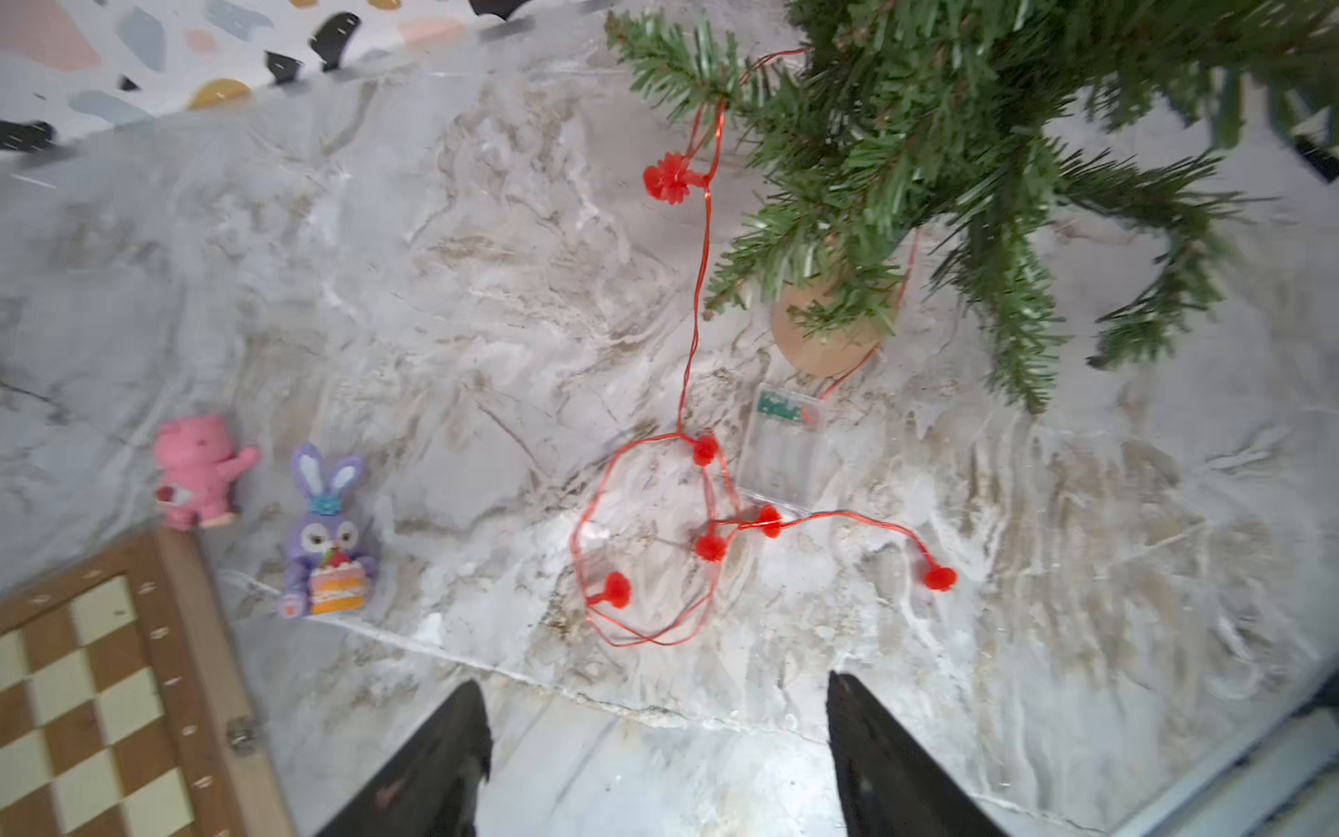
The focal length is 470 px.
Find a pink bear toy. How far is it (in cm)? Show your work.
Location: (192, 448)
Edges: (205, 416), (209, 526)
Size in pixels = √((209 − 205)² + (526 − 416)²) = 110 px
True size ≈ 6.4 cm
Depth = focal length × true size ÷ size in pixels = 470 × 6.4 ÷ 110 = 27.3 cm
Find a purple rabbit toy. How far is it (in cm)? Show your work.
Location: (332, 570)
Edges: (326, 612), (338, 462)
Size in pixels = √((338 − 326)² + (612 − 462)²) = 150 px
True size ≈ 8.7 cm
Depth = focal length × true size ÷ size in pixels = 470 × 8.7 ÷ 150 = 27.3 cm
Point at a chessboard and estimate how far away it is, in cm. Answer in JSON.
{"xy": [118, 754], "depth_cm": 23.4}
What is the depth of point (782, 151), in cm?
18.4
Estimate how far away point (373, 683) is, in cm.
27.6
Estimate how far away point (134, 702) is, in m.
0.241
